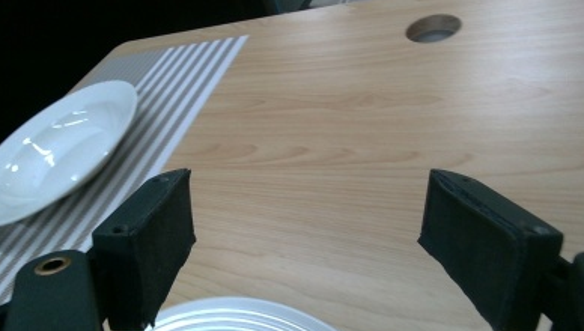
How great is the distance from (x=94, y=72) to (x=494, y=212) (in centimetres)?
63.7

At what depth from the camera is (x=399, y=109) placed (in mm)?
264

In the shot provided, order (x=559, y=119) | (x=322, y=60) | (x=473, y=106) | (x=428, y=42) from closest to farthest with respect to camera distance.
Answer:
(x=559, y=119) < (x=473, y=106) < (x=428, y=42) < (x=322, y=60)

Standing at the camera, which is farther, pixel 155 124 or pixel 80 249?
pixel 155 124

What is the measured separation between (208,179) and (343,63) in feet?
0.57

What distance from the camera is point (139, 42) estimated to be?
56.9 cm

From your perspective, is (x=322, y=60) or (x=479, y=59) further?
(x=322, y=60)

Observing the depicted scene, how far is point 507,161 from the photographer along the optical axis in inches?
8.14

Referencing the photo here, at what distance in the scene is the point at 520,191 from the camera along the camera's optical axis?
7.59 inches

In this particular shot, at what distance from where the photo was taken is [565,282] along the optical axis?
62 mm

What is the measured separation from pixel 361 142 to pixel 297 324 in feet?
0.48

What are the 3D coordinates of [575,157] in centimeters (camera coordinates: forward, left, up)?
(19.6, -16.5, 0.5)

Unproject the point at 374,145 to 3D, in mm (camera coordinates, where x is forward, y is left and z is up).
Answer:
(249, -62, 15)

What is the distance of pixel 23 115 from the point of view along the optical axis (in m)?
0.93

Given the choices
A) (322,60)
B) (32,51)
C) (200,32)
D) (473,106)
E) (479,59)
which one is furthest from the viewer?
(32,51)

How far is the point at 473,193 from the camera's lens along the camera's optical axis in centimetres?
8.2

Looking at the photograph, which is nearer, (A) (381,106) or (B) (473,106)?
(B) (473,106)

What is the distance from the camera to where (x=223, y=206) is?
257 millimetres

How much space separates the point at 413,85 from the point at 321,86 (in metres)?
0.08

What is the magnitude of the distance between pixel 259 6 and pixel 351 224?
4.641 feet

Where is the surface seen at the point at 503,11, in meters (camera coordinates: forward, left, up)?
(0.297, -0.188, 0.137)

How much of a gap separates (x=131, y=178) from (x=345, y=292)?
0.792 ft

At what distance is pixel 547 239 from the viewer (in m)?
0.06
